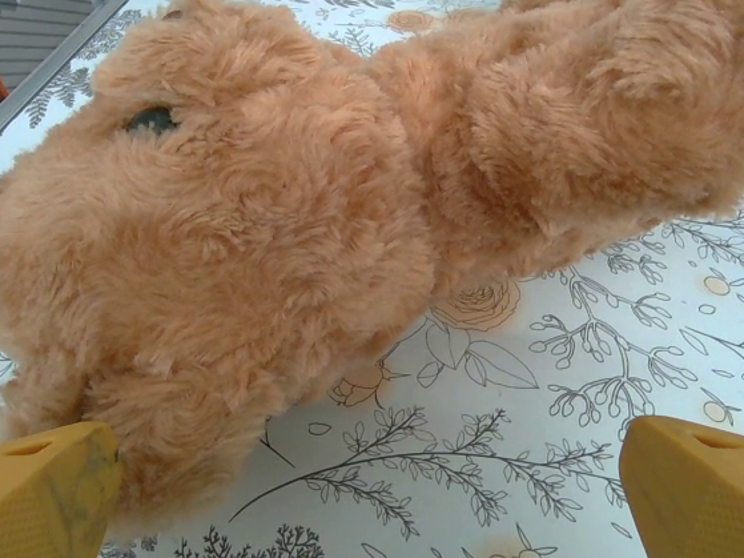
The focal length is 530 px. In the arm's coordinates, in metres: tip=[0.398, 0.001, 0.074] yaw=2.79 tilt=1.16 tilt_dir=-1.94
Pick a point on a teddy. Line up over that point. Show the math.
Teddy: at (261, 197)
Where the gripper would land: (362, 536)
Error right in the image ≈ -0.022 m
Error up in the image ≈ 0.045 m
Image right, in the arm's axes = (cos(yaw), sin(yaw)) = (cos(2.79), sin(2.79)) = (-0.939, 0.344)
Image up, in the arm's axes = (-sin(yaw), cos(yaw)) = (-0.344, -0.939)
Move = error right × image right + error up × image up = -0.022 × (-0.939, 0.344) + 0.045 × (-0.344, -0.939) = (0.005, -0.050) m
Target = tip + move = (0.398, 0.001) + (0.005, -0.050) = (0.403, -0.049) m
Distance to move = √(0.005² + (-0.050)²) = 0.050 m
Lined up before moving (within 0.02 m)? 0.050 ≥ 0.02, so no
